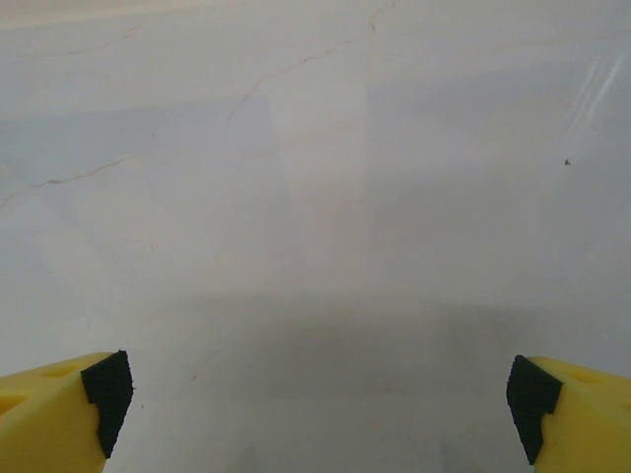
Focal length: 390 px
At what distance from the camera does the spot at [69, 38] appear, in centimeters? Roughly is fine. 36 cm
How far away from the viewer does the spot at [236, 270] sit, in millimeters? 182 mm
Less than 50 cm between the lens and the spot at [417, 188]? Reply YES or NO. YES
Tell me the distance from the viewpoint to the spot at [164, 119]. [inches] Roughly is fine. 10 in
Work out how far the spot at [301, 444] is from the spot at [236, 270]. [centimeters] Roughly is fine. 8 cm
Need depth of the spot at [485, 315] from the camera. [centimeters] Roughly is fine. 16 cm
